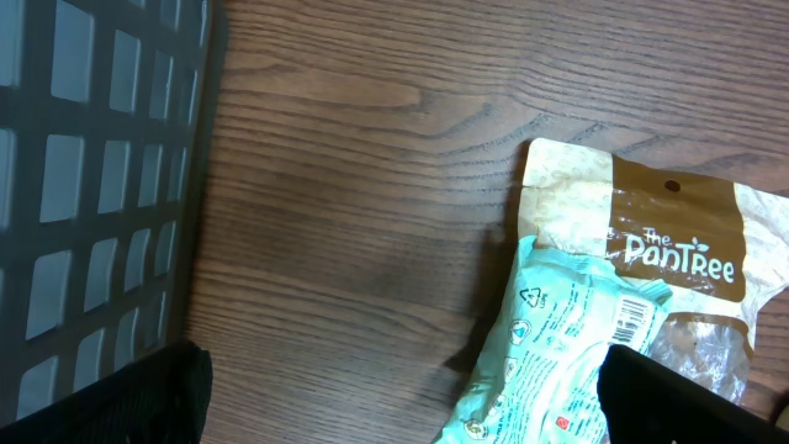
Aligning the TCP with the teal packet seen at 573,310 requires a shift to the right.
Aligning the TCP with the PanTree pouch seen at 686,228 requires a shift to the right.
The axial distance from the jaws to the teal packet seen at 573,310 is three inches.
